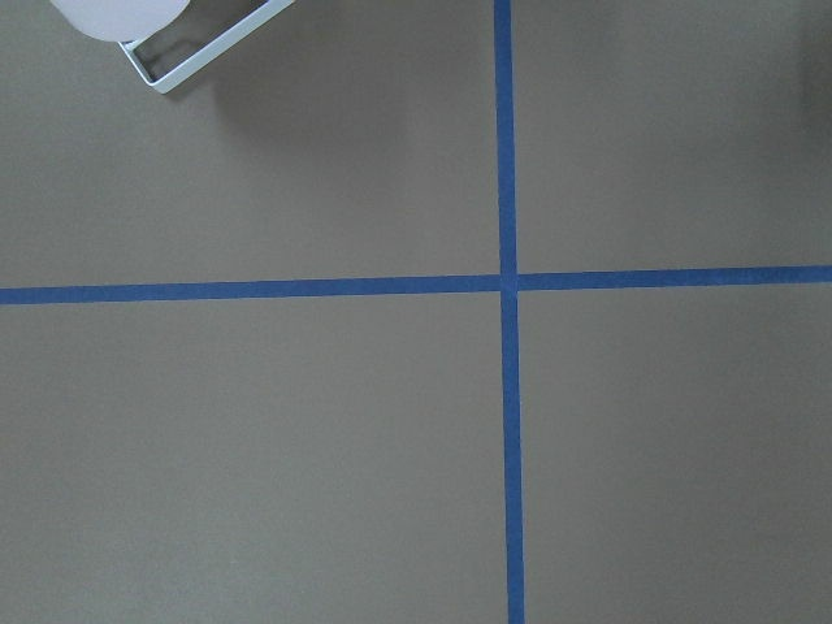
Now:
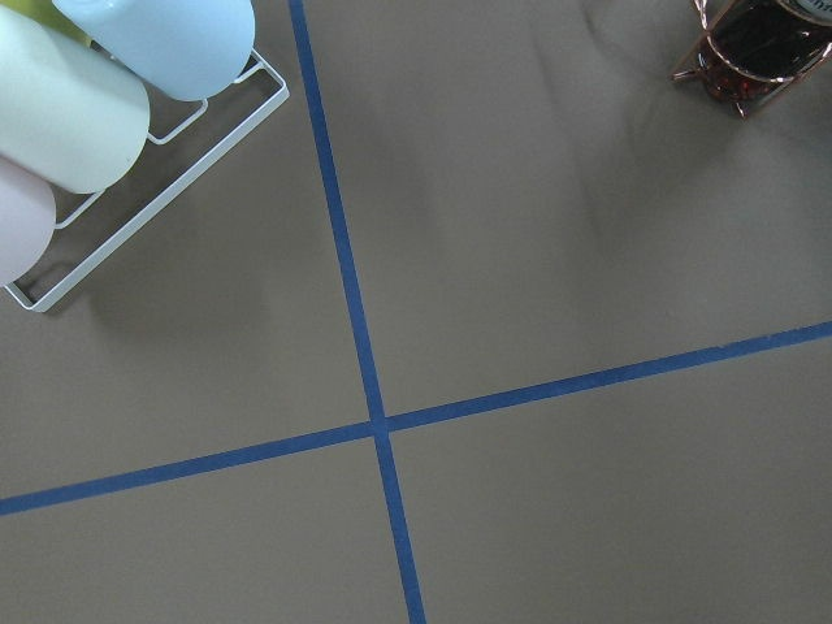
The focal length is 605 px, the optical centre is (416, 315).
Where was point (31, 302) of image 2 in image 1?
[152, 79]
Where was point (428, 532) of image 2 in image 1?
[540, 401]
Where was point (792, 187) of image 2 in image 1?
out of view
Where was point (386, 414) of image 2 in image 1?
[519, 270]
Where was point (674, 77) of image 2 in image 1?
out of view
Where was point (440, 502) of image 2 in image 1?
[559, 373]
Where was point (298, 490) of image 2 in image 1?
[410, 333]
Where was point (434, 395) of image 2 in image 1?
[575, 260]
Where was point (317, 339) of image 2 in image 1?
[457, 175]
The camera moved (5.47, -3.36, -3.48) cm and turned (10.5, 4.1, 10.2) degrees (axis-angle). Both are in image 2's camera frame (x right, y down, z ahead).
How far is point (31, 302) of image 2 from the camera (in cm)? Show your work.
Match in image 1: (152, 79)
Lens distortion: small
Corrected for the turn = (152, 79) rotated by (-10.5, -4.1, -10.2) degrees = (84, 246)
Parallax in y = 246 - 302 = -56 px
Pixels from centre = 246 - 315 = -69 px
Depth = (focal length · move down - pixels from centre · move ahead) / parallax = (605 · (-3.36) - (-69) · (-3.48)) / (-56) = (-2032.8 - 240.12) / (-56) = -2272.92 / (-56) = 40.6 cm
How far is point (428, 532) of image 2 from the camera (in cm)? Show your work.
Match in image 1: (540, 401)
Lens distortion: small
Corrected for the turn = (540, 401) rotated by (-10.5, -4.1, -10.2) degrees = (523, 495)
Parallax in x = 523 - 428 = 95 px
Pixels from centre = 523 - 416 = 107 px
Depth = (focal length · move right - pixels from centre · move ahead) / parallax = (605 · 5.47 - 107 · (-3.48)) / 95 = (3309.35 - (-372.36)) / 95 = 3681.71 / 95 = 38.8 cm
